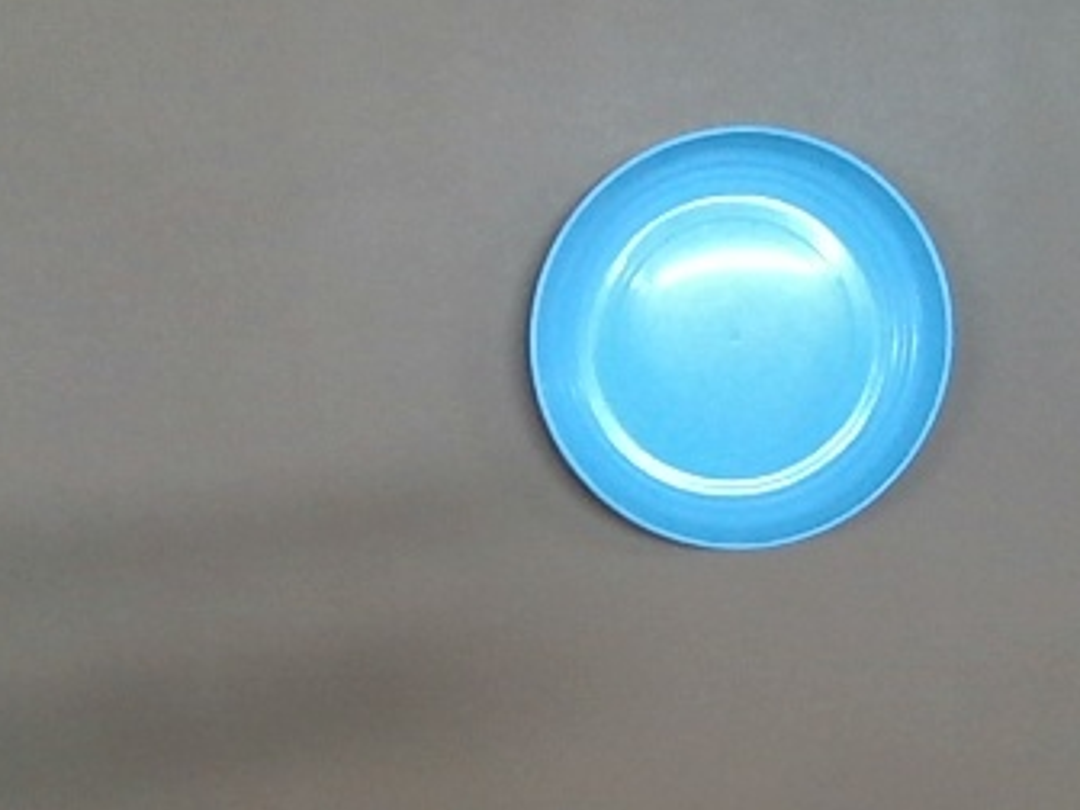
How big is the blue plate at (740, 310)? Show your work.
Actual size ≈ 19.8 cm
Edges: (590, 487), (890, 187)
Apparent size = √((890 − 590)² + (487 − 187)²) = 424 px
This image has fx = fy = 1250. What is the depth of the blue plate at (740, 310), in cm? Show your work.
Distance = focal length × actual size / apparent size = 1250 × 19.8 / 424 = 58.4 cm
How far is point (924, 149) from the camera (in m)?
0.596
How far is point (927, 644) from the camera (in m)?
0.623
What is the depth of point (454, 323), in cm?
60.6
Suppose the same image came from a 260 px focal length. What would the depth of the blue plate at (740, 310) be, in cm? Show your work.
Distance = focal length × actual size / apparent size = 260 × 19.8 / 424 = 12.1 cm
